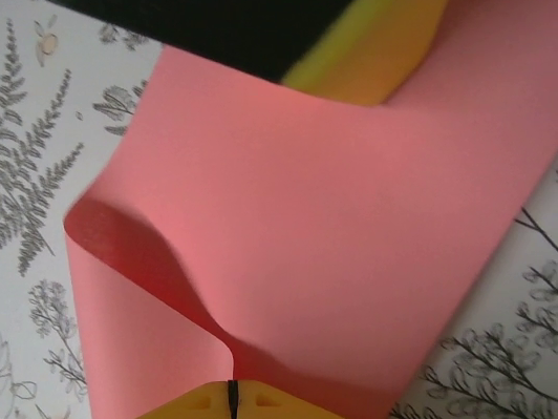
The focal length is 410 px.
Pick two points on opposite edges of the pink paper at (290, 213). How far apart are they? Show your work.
Actual size ≈ 12.0 cm
Edges: (68, 216), (517, 210)
Apparent size = sqrt((517 - 68)^2 + (216 - 210)^2) = 449 px
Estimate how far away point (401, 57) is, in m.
0.077
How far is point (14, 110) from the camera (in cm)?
15.0
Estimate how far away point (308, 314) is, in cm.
9.4
